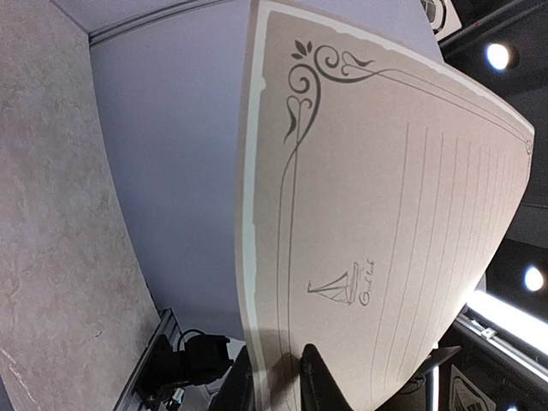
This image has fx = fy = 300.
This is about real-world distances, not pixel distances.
The estimated distance from pixel (117, 266) to pixel (111, 373) is 20.7 centimeters.
Between pixel (25, 247) and pixel (111, 373), the one lying at greater depth is pixel (111, 373).
Of pixel (59, 352) and pixel (117, 266), nearest the camera position is pixel (59, 352).
The segment joining pixel (25, 247) and pixel (50, 388) has a length of 16.6 centimeters.
Pixel (496, 332) sits 56.1 centimeters from the camera.
From the camera's viewpoint, the closer of pixel (256, 342) and pixel (50, 388) is pixel (256, 342).
